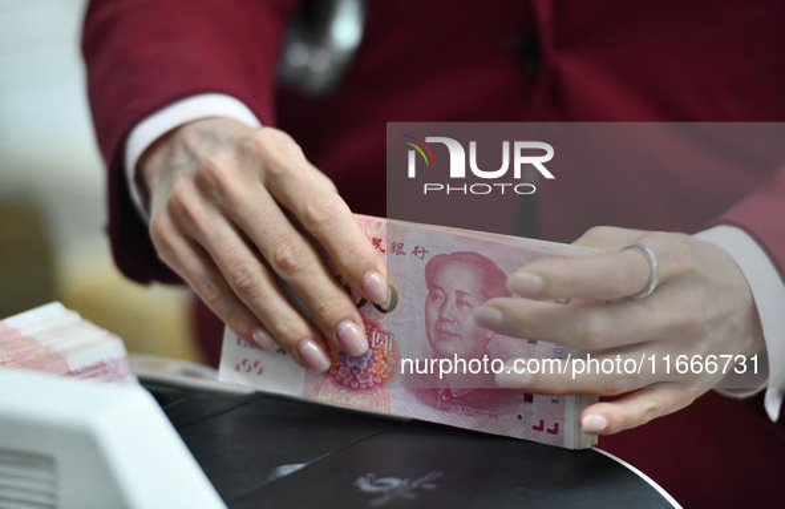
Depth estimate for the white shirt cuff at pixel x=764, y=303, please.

506mm

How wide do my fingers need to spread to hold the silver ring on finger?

20mm

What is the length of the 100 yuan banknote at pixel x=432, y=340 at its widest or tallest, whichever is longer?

145mm

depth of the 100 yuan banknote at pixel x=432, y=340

513mm

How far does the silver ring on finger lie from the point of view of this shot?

474mm

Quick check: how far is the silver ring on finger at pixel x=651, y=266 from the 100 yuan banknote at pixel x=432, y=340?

96mm

